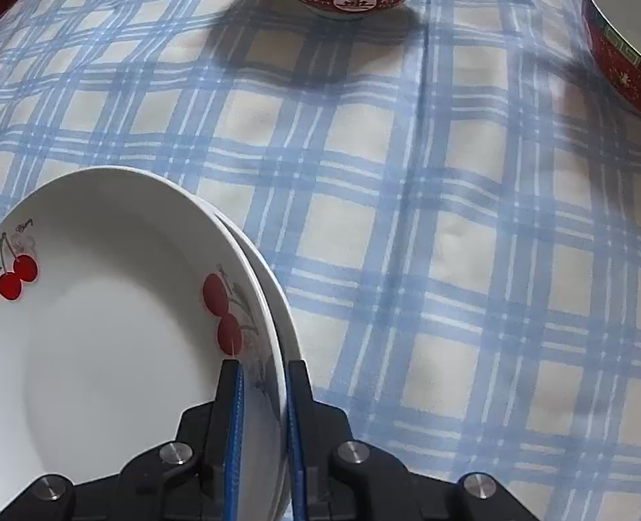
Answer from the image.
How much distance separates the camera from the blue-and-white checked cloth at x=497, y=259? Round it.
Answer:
16 cm.
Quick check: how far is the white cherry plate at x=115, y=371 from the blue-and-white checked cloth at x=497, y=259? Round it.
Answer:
16 cm.
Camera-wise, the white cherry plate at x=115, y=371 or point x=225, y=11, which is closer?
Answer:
The white cherry plate at x=115, y=371.
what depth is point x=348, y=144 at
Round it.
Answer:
19 cm.
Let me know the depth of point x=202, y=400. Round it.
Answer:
13 cm.
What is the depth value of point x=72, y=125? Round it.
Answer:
21 cm.
